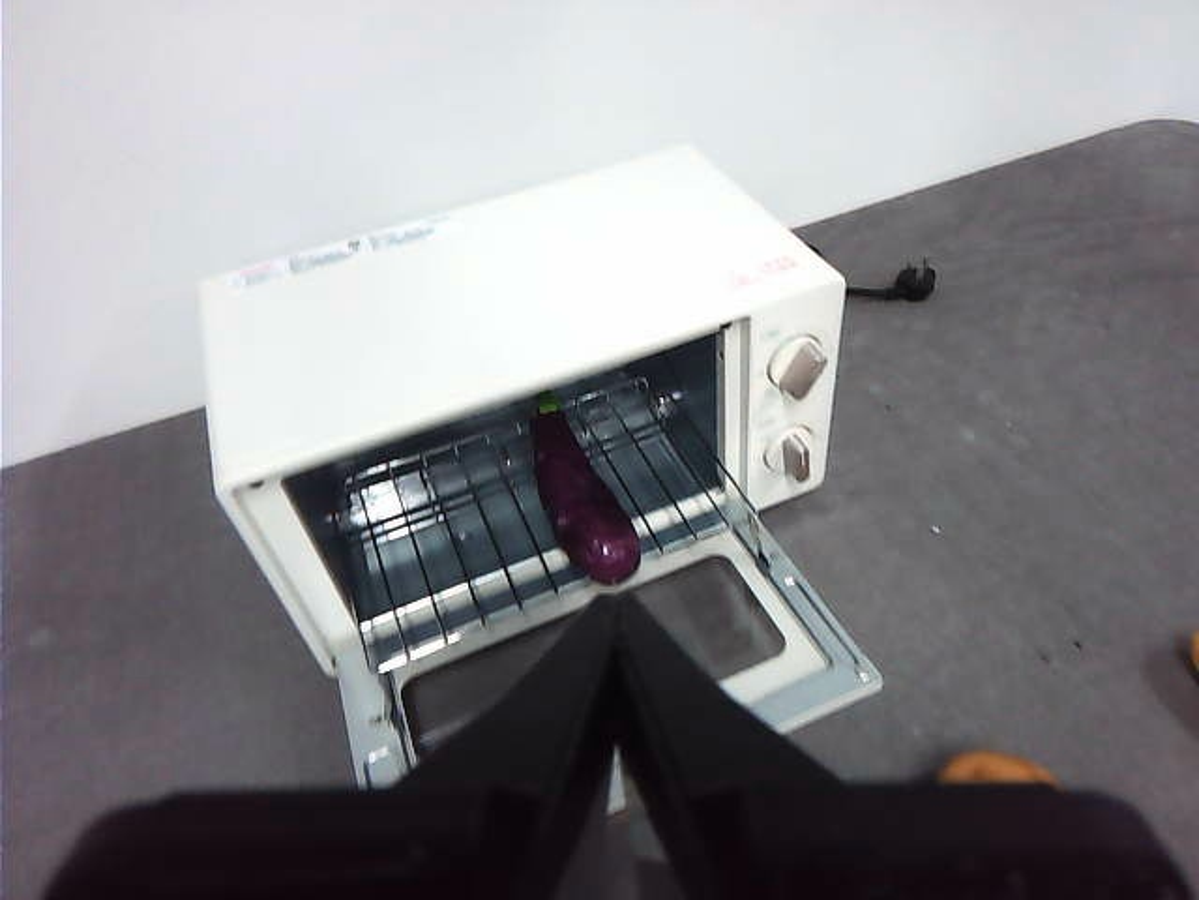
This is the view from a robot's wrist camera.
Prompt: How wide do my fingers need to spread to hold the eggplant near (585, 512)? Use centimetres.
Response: The eggplant near (585, 512): about 4.2 centimetres.

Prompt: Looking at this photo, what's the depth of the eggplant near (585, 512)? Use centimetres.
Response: That's 49.6 centimetres.

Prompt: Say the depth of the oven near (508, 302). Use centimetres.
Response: I'd say 50.3 centimetres.

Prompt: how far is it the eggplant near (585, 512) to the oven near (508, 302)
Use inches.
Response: It comes to 5.2 inches.

